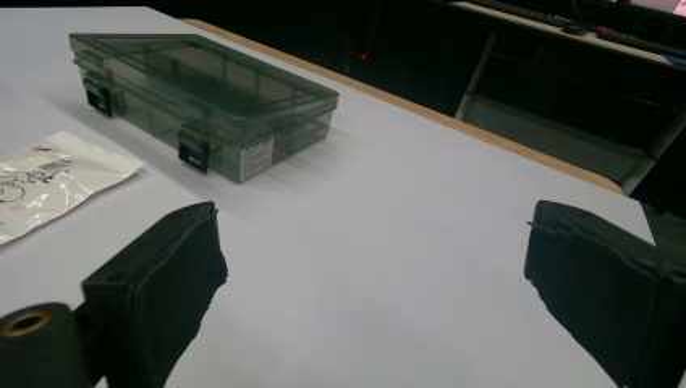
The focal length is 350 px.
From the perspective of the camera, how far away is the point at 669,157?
1.422 metres

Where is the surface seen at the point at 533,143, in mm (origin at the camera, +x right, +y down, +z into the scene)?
(890, -238, 1633)

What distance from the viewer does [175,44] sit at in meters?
0.369

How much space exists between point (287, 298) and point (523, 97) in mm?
1805

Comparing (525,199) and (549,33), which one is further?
(549,33)

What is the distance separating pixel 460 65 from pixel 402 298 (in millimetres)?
1716

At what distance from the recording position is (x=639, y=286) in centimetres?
6.0

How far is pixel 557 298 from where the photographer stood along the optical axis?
0.079 meters

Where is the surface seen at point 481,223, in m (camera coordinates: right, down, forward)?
(0.114, 0.025, 0.289)

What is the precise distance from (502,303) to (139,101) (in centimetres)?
30.7

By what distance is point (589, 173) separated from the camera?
0.460 meters

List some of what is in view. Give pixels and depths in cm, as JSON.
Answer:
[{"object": "box", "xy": [201, 101], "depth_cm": 24.3}, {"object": "packet", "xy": [50, 181], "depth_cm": 22.6}]

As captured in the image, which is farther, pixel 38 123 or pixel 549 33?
pixel 549 33

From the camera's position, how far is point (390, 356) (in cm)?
17.7

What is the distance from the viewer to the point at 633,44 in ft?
3.571

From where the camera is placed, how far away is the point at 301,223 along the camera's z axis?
244 mm

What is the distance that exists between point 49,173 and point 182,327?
0.232m

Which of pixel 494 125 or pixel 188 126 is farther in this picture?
pixel 494 125
